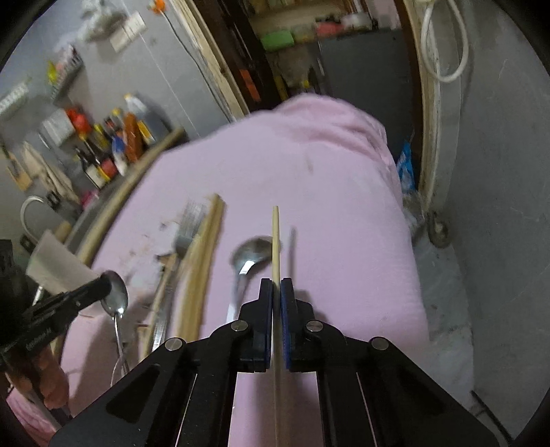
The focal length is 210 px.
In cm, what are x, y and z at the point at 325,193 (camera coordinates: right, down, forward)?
(4.8, -3.3, 18.7)

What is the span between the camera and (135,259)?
0.814ft

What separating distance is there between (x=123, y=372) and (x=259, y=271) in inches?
6.64

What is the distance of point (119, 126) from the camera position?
2.218ft

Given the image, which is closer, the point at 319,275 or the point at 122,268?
the point at 319,275

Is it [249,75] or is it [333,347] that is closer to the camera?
[333,347]

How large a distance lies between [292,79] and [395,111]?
3.706 feet

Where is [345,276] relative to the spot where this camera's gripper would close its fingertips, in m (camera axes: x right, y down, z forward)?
(0.047, -0.005, 0.003)

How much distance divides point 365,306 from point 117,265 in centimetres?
33.2

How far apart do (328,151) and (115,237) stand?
39.5 cm

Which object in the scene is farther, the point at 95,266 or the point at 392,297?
the point at 95,266

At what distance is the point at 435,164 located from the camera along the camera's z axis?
658 mm

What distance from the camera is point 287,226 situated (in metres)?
0.182

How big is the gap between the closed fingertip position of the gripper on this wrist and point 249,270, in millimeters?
42

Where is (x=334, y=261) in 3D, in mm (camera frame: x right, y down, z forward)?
(43, 22, 143)

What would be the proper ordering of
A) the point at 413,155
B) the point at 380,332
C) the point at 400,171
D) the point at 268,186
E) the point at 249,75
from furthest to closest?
the point at 249,75 > the point at 400,171 > the point at 413,155 > the point at 268,186 > the point at 380,332

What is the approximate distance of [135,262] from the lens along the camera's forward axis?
24.1 cm

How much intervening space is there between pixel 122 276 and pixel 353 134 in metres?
0.354

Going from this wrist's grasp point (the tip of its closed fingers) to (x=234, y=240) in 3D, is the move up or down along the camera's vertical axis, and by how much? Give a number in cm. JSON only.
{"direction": "up", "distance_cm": 2.6}

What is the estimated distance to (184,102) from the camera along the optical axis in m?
0.635

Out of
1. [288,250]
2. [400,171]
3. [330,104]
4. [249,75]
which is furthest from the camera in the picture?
[249,75]

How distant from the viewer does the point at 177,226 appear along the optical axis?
25.2 cm

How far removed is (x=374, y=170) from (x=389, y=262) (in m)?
0.104

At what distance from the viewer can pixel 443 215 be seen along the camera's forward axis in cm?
79.4

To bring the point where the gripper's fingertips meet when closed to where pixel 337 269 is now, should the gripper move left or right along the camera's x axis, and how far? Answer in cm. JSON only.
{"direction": "right", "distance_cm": 4.3}

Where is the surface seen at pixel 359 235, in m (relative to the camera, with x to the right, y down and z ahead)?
(0.064, 0.004, 0.147)

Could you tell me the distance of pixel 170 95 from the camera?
1.983 feet
